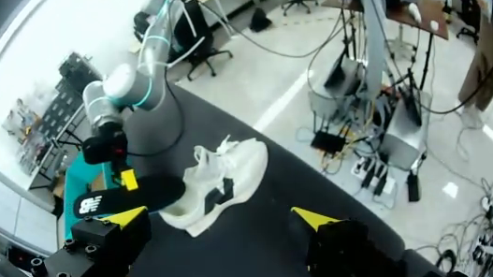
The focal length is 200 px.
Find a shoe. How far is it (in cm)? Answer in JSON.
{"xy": [226, 176], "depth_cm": 41.5}
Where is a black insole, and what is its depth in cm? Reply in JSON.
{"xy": [158, 191], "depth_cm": 38.3}
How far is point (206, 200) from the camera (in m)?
0.40
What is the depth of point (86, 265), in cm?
4.6
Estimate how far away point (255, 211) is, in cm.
41.3
